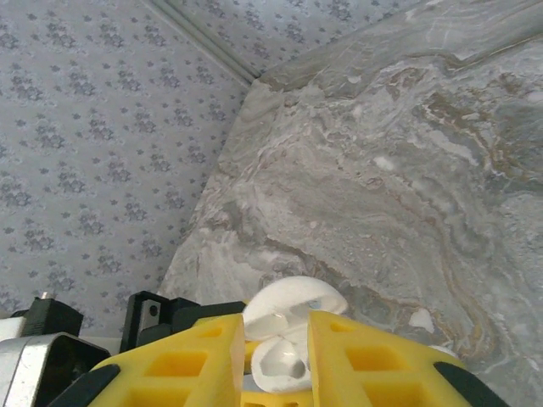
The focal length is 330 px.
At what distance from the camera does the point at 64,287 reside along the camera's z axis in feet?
1.985

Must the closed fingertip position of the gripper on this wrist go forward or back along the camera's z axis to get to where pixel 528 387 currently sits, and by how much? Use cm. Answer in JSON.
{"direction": "forward", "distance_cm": 11.9}

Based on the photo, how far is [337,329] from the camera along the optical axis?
0.081 metres

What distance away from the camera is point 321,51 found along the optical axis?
23.92 inches

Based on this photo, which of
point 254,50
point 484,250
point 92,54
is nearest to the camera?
point 484,250

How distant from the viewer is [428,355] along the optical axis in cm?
6.6

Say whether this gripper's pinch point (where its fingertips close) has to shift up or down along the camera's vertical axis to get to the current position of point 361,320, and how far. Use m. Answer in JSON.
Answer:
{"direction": "down", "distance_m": 0.077}

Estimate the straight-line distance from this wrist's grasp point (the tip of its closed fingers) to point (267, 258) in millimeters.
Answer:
371

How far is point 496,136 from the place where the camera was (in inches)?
11.75

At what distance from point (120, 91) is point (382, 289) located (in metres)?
0.607

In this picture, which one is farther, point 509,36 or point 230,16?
point 230,16

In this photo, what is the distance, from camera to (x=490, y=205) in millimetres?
277

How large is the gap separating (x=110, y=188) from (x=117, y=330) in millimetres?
283

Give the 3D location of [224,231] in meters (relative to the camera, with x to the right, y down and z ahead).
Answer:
(-0.085, 0.049, 0.580)

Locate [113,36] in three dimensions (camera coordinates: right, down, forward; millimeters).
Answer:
(-310, -322, 635)

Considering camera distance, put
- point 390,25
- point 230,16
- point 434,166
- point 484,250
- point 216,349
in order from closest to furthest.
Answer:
1. point 216,349
2. point 484,250
3. point 434,166
4. point 390,25
5. point 230,16

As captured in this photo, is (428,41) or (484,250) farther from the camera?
(428,41)

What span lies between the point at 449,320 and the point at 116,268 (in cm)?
60.2

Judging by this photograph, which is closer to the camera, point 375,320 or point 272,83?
point 375,320

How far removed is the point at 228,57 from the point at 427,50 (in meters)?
0.484

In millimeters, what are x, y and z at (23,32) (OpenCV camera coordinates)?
(-421, -288, 554)

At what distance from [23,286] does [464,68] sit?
736mm

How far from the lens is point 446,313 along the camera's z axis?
10.49 inches

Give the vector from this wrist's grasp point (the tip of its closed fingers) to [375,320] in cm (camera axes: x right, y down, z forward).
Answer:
(9.4, 7.4, 21.4)

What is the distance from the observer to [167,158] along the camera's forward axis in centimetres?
71.2

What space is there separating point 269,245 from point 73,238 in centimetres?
39.2

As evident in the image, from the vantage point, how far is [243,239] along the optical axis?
527 millimetres
